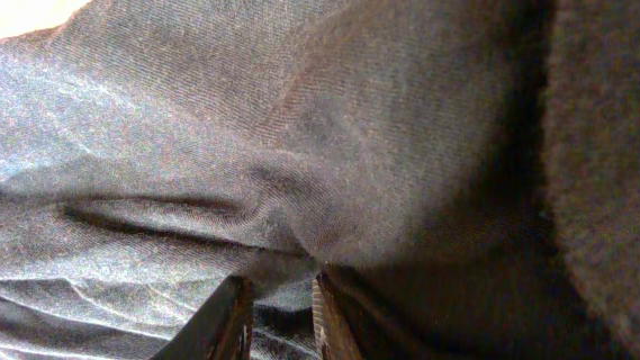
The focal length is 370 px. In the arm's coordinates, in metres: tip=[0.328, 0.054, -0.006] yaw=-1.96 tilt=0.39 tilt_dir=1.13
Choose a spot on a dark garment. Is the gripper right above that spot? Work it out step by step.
Dark garment: pixel (266, 123)
Where the gripper would land: (283, 289)
Error right in the picture: about -0.005 m
Error up in the picture: about 0.043 m
Picture right, in the arm's axes = (cos(yaw), sin(yaw)) = (cos(-1.96), sin(-1.96)) = (-0.379, -0.925)
Picture up, in the arm's axes = (-sin(yaw), cos(yaw)) = (0.925, -0.379)
Move = error right * picture right + error up * picture up = -0.005 * (-0.379, -0.925) + 0.043 * (0.925, -0.379) = (0.042, -0.012) m
Target = tip + move = (0.328, 0.054) + (0.042, -0.012) = (0.370, 0.042) m
Distance to move = sqrt(0.042^2 + (-0.012)^2) = 0.044 m
Lined up (within 0.02 m)? 0.044 >= 0.02, so no
